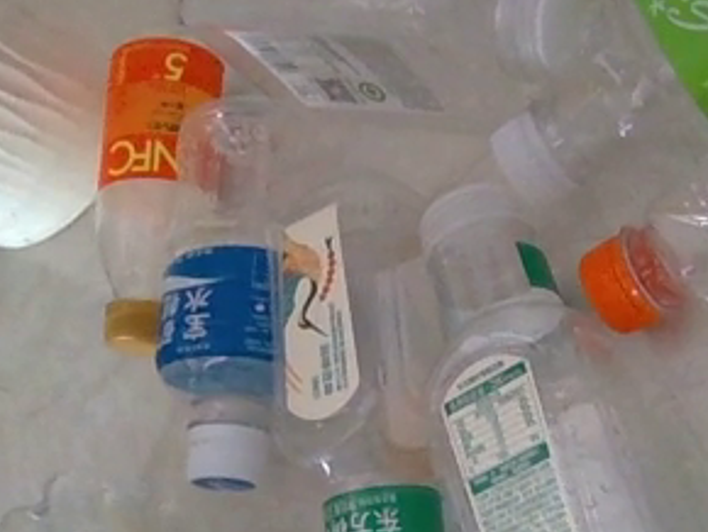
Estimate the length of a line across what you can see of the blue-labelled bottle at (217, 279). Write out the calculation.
Actual span ≈ 16.2 cm
Endpoints: (217, 101), (217, 489)
Apparent span = 489 − 101 = 388 px
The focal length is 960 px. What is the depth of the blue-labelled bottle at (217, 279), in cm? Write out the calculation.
Depth = focal length × actual span / apparent span = 960 × 16.2 / 388 = 40.1 cm
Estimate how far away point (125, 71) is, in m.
0.465
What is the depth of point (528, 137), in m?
0.322
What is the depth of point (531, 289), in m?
0.307
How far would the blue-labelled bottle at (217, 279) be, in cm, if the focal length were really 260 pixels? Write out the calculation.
Depth = focal length × actual span / apparent span = 260 × 16.2 / 388 = 10.9 cm
